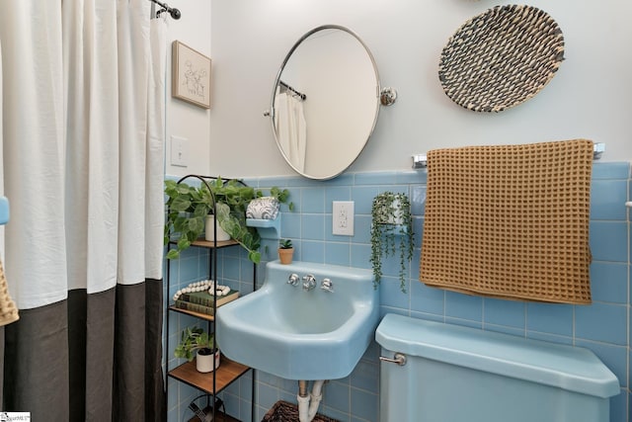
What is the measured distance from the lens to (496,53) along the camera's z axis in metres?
0.85

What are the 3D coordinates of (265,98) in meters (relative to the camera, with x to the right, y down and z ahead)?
(-0.23, -0.50, 1.26)

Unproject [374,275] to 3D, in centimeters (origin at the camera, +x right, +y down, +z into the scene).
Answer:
(20, 22, 97)

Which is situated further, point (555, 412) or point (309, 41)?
point (309, 41)

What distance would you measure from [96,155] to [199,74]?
2.27ft

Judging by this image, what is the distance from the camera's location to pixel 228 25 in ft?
4.44

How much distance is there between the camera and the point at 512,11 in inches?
32.8

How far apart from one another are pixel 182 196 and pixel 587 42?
1359mm

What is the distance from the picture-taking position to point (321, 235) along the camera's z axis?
1123 millimetres

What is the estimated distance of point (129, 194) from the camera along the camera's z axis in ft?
3.02

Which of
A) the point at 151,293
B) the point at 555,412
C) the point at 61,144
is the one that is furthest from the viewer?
the point at 151,293

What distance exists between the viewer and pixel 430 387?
754mm

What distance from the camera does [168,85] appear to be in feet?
3.96

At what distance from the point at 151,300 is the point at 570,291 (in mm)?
1276

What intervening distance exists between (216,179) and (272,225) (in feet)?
1.17

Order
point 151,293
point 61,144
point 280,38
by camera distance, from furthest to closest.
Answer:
point 280,38, point 151,293, point 61,144

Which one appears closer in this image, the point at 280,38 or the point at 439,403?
the point at 439,403

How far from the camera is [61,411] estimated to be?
0.75 m

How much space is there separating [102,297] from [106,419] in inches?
14.6

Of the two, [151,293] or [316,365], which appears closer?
[316,365]

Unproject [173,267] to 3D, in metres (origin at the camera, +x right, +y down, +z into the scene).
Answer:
(-0.61, 0.24, 1.21)

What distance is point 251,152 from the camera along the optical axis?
1.30 m

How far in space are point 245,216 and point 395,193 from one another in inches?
24.6
